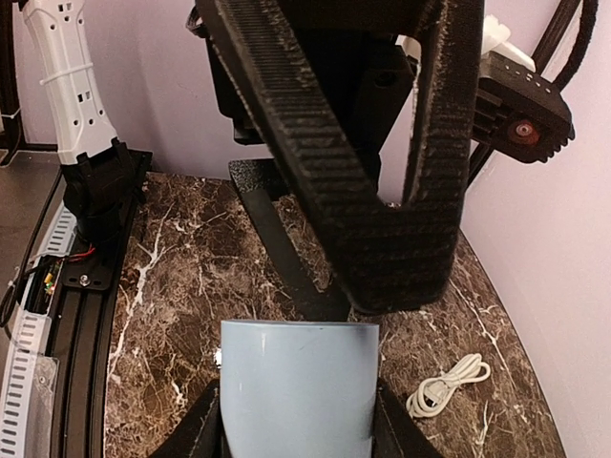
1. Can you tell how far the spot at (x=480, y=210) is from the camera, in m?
Around 0.715 metres.
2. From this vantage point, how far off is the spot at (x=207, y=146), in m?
Maybe 0.599 metres.
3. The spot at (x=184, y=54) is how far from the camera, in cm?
It's 46.5 centimetres away.
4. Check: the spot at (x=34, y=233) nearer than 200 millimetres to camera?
no
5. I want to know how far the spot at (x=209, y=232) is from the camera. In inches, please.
It's 19.5 inches away.
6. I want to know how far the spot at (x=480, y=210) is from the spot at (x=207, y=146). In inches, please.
It comes to 25.3 inches.
